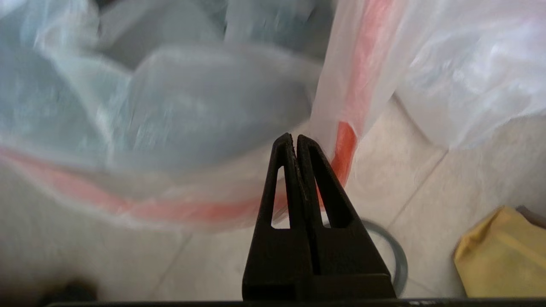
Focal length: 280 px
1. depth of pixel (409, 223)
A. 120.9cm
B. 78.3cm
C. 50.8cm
C.
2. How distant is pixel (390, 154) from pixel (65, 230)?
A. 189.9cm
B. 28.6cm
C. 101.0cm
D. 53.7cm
D.
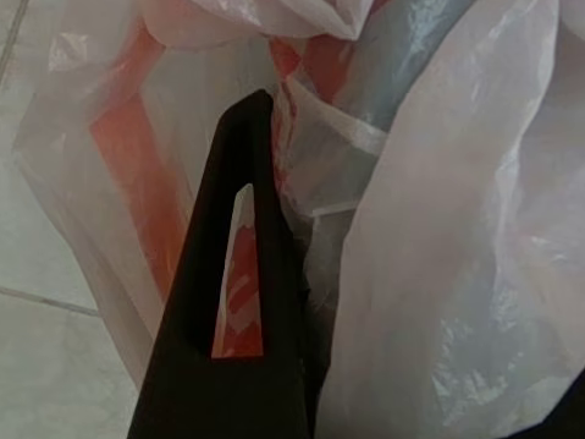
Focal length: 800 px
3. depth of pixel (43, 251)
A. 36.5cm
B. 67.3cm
A.
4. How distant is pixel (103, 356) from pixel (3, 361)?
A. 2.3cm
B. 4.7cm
B.
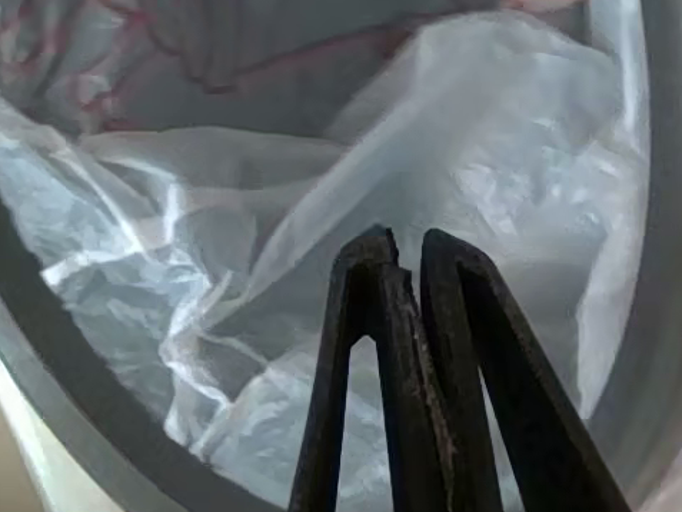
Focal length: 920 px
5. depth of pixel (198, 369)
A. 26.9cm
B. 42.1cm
A.
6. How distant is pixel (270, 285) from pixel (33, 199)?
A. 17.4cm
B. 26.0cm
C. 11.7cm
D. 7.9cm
D.
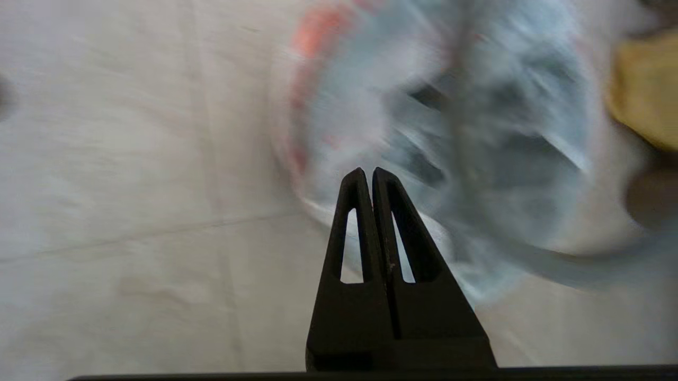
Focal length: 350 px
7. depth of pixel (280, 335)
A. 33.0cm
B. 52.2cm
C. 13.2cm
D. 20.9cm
B.
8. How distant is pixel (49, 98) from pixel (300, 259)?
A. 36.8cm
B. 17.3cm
A.
